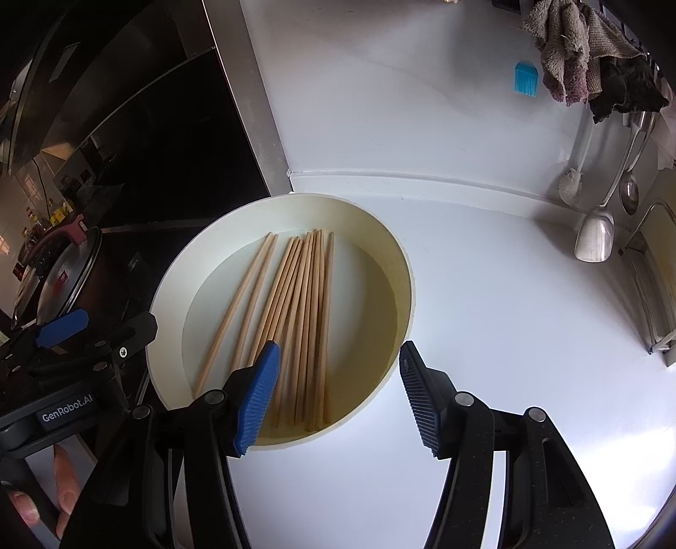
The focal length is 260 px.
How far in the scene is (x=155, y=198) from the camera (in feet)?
1.338

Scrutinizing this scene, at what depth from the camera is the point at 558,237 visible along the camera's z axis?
31.4cm

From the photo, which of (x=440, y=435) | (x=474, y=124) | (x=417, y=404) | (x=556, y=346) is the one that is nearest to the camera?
(x=440, y=435)

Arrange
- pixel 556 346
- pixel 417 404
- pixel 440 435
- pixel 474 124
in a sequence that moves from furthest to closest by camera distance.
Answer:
1. pixel 474 124
2. pixel 556 346
3. pixel 417 404
4. pixel 440 435

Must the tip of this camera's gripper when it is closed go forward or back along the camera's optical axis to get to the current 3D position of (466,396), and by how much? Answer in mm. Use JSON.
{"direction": "back", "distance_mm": 55}

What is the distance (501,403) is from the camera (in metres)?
0.212

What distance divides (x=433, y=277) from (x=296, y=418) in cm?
22.6

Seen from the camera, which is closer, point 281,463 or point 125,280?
point 281,463

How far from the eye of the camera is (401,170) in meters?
0.367

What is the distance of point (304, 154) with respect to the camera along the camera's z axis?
1.250ft

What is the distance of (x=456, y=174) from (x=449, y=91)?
13.6 cm

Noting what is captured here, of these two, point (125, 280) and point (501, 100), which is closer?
point (501, 100)

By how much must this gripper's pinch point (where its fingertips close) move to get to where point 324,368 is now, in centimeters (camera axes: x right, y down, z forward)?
(-1.5, 3.9, 10.7)

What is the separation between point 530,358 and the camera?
0.755 ft

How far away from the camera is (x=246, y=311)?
0.286m

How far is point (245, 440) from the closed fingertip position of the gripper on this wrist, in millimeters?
70

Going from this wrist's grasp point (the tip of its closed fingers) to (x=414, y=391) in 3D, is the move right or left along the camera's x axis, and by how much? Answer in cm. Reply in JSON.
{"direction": "right", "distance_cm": 2.8}

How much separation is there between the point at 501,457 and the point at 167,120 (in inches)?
23.09

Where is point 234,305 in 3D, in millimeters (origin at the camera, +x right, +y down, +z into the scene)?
(-123, 20, 289)

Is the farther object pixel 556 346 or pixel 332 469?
pixel 556 346

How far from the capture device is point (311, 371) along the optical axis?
0.235 m

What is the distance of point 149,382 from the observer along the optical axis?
27.2cm

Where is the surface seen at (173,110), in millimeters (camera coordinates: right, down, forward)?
(-232, -248, 243)

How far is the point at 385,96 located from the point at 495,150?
174 mm

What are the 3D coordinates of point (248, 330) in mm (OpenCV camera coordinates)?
(-100, 47, 272)

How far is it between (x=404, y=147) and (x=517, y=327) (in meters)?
0.289

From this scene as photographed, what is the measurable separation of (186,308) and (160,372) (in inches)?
4.24
